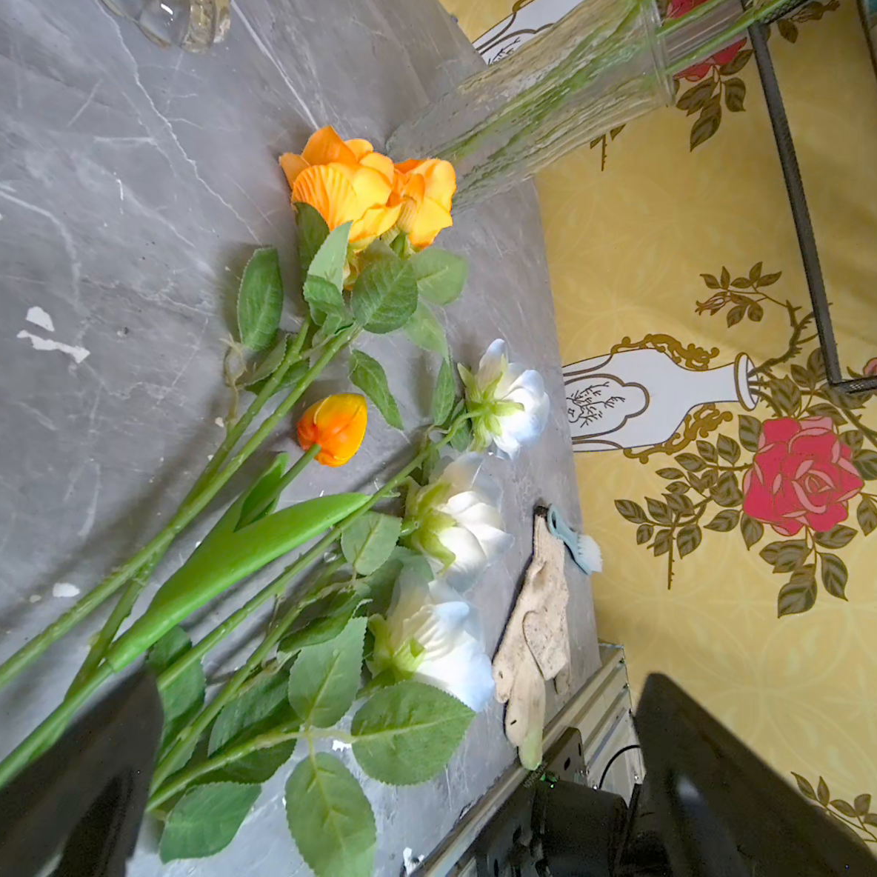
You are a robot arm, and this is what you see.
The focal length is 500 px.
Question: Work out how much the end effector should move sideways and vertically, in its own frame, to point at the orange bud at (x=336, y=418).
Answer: Left: 29 mm, down: 33 mm.

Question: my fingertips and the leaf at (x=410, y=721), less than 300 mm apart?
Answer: Yes.

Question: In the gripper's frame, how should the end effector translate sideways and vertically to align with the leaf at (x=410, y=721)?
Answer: Right: 9 mm, down: 139 mm.

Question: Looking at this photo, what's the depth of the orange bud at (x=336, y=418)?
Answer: 268 mm.

